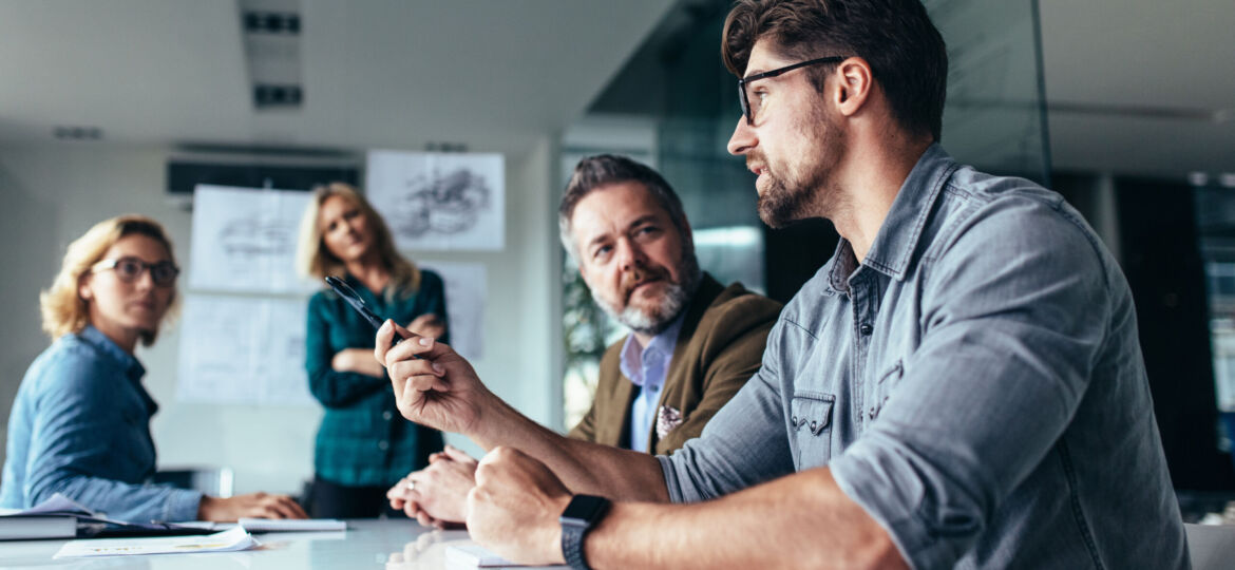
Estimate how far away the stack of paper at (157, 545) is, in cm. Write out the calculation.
Edges: (54, 554), (257, 541)
Physical size ≈ 29.2 cm
Size in pixels = sqrt((257 - 54)^2 + (554 - 541)^2) = 203 px
Focal length ≈ 900 px
Depth = focal length * physical size / size in pixels = 900 * 29.2 / 203 = 129.5 cm
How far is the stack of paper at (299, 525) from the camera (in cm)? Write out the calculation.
Edges: (240, 525), (347, 525)
Physical size ≈ 18.3 cm
Size in pixels = 347 - 240 = 107 px
Depth = focal length * physical size / size in pixels = 900 * 18.3 / 107 = 153.9 cm
